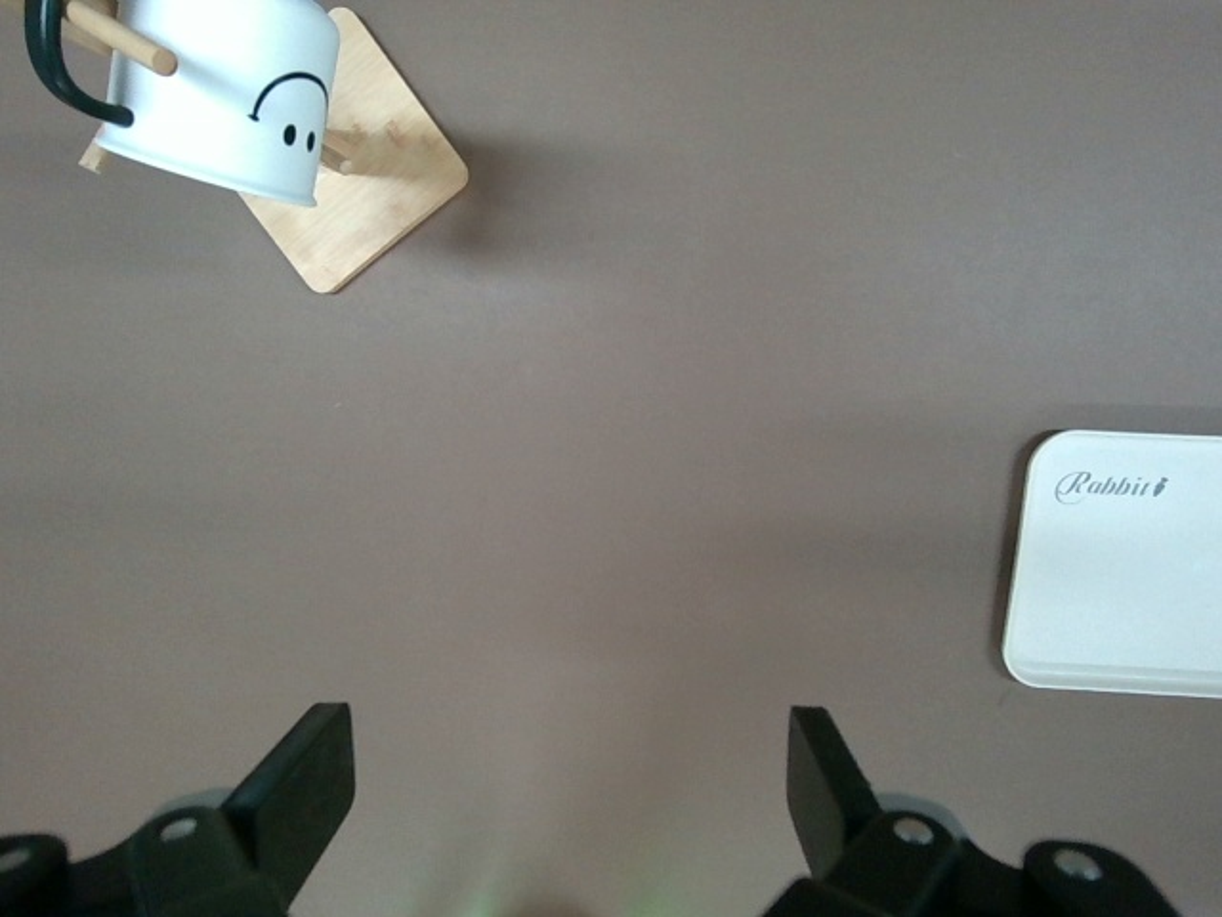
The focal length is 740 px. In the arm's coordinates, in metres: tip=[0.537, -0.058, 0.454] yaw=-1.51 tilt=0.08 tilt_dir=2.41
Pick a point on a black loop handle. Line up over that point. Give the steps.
Black loop handle: pixel (58, 81)
Where the gripper would land: (636, 461)
Error right in the picture ≈ -0.216 m
Error up in the picture ≈ 0.201 m
Picture right, in the arm's axes = (cos(yaw), sin(yaw)) = (cos(-1.51), sin(-1.51)) = (0.061, -0.998)
Picture up, in the arm's axes = (-sin(yaw), cos(yaw)) = (0.998, 0.061)
Move = error right × picture right + error up × picture up = -0.216 × (0.061, -0.998) + 0.201 × (0.998, 0.061) = (0.187, 0.228) m
Goal = tip + move = (0.537, -0.058) + (0.187, 0.228) = (0.724, 0.170) m
Distance to move = √(0.187² + 0.228²) = 0.295 m
Lined up before moving (within 0.02 m)? 0.295 ≥ 0.02, so no
